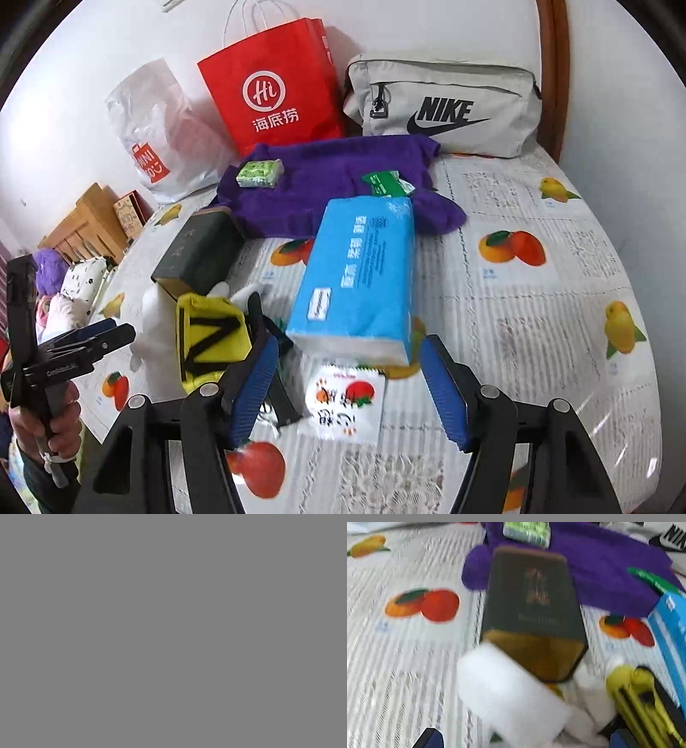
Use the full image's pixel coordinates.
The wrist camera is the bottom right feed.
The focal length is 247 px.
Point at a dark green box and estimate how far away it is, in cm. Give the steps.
Position in the image: (535, 612)
Endpoints: (483, 609), (583, 622)
Apparent size = √((583 − 483)² + (622 − 609)²) = 101 px
Actual size ≈ 7.6 cm
Distance = focal length × actual size ÷ apparent size = 247 × 7.6 ÷ 101 = 18.6 cm
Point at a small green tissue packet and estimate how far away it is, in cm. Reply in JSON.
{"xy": [527, 530], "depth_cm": 32.6}
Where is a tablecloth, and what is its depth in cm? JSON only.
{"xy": [350, 648], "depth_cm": 19.5}
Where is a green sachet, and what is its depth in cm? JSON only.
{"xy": [655, 582], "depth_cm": 35.4}
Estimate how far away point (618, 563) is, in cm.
38.8
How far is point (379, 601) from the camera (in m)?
0.235
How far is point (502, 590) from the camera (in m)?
0.187
